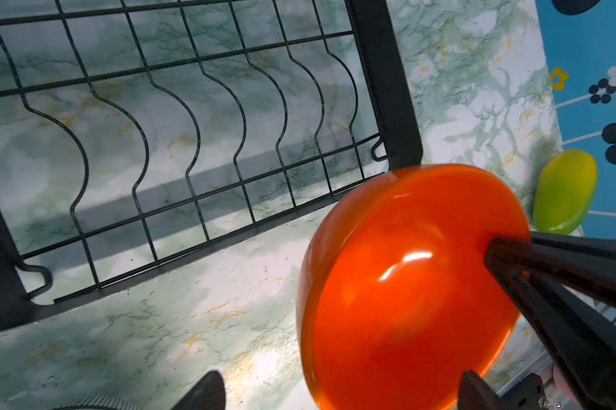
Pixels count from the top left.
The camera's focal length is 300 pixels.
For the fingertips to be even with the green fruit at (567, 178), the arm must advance 30.0 cm.
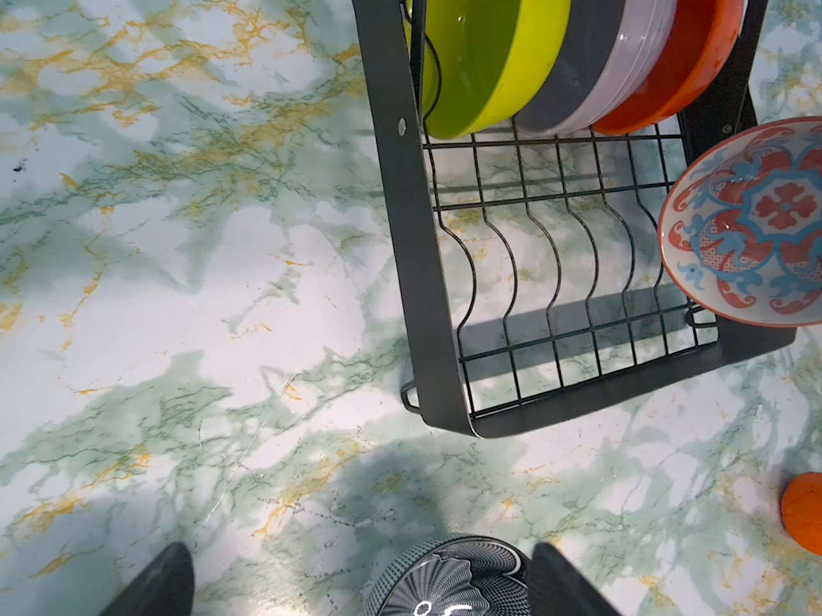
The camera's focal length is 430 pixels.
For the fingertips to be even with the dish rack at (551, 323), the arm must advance 22.5 cm.
